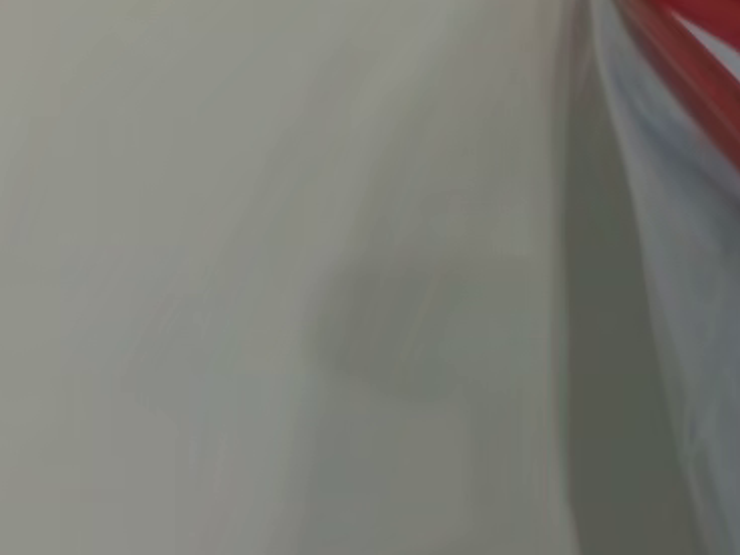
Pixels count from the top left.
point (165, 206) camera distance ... 27.1 centimeters.
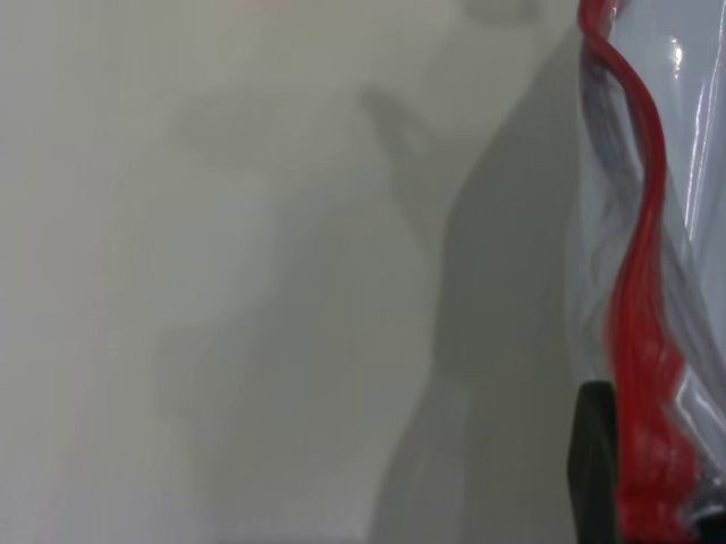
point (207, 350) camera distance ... 19.5 centimeters.
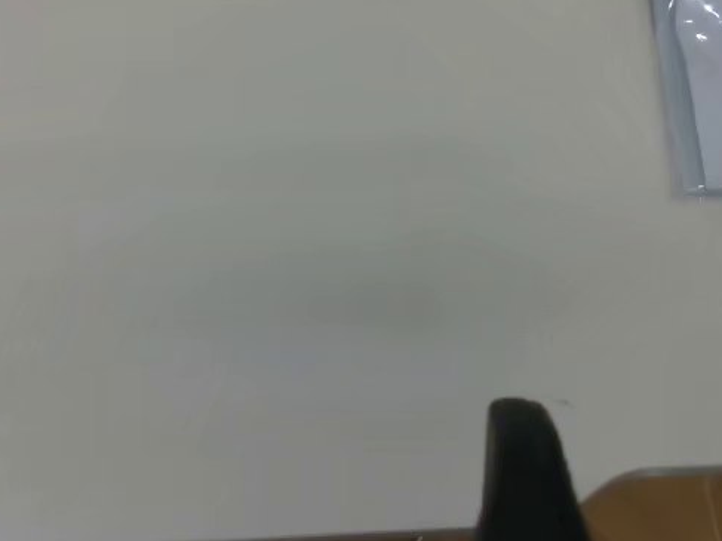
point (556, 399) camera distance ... 45.4 centimeters.
